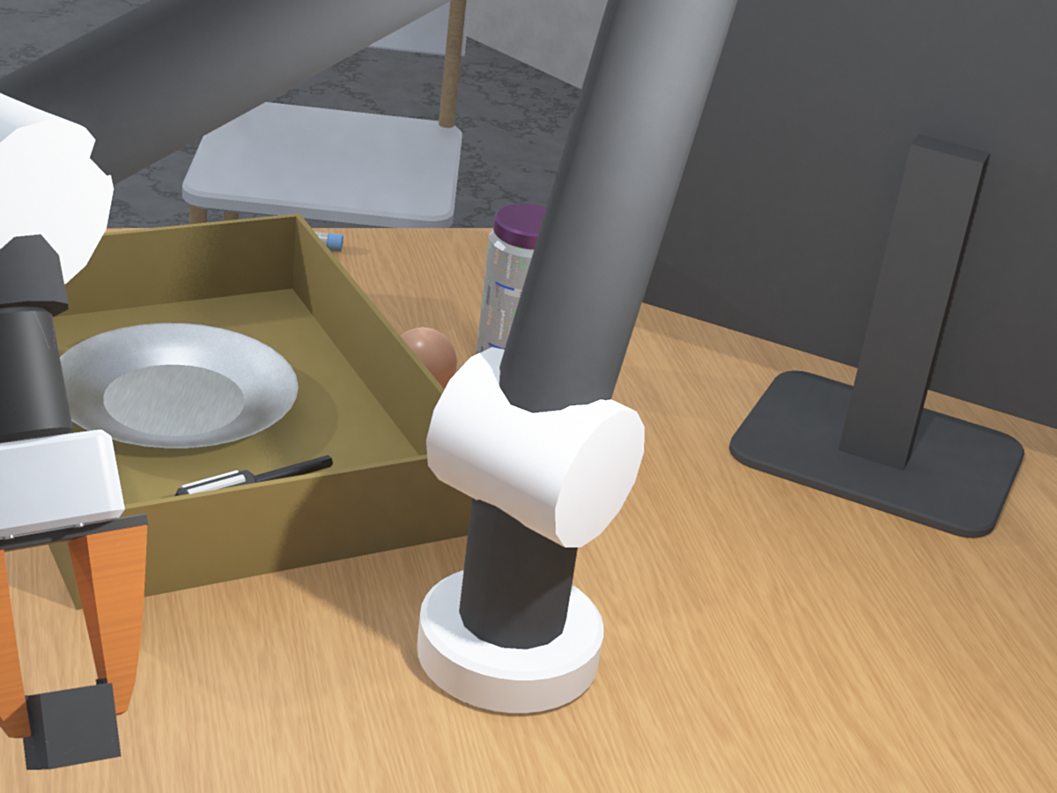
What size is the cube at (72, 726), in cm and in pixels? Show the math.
Real size: about 3.8 cm
Endpoints: (34, 732), (116, 721)
Size in the image = sqrt((116 - 34)^2 + (732 - 721)^2) = 83 px
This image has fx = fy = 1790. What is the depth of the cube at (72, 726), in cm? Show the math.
Distance = focal length * real size / size in the image = 1790 * 3.8 / 83 = 82.0 cm
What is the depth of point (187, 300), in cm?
157.2
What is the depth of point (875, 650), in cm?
125.4
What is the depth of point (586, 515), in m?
1.097
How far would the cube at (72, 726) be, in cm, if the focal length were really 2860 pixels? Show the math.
Distance = focal length * real size / size in the image = 2860 * 3.8 / 83 = 130.9 cm
